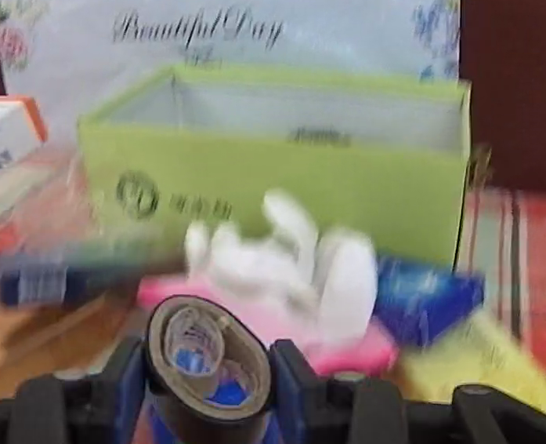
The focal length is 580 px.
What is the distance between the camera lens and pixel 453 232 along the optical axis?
359 mm

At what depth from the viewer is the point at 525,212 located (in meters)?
0.45

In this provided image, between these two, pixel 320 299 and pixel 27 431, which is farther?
pixel 320 299

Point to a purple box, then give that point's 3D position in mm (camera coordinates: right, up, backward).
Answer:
[63, 278], at (-114, -31, -302)

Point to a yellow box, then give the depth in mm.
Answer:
(493,369), 284 mm

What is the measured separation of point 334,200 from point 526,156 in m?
0.23

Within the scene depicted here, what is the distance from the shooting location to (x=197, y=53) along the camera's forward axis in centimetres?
53.2

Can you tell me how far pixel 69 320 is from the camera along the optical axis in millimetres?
307

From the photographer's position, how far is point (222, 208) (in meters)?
0.41

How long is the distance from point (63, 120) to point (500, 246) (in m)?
0.47

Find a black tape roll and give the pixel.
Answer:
[207, 380]

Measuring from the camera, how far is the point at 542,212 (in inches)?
17.78

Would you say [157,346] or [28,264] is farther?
[28,264]

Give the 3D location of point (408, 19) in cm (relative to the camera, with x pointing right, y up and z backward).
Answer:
(11.8, 16.9, -46.5)

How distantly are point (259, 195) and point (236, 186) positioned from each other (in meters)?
0.02

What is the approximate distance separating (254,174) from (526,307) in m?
0.20

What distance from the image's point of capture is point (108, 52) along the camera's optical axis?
556 mm

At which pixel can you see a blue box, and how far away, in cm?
(427,298), 29.6 cm

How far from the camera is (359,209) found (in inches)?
14.56

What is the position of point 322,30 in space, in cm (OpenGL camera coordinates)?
(4.5, 16.6, -48.9)

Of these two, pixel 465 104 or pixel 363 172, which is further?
pixel 465 104

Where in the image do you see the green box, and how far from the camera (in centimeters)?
(274, 172), 37.7 centimeters
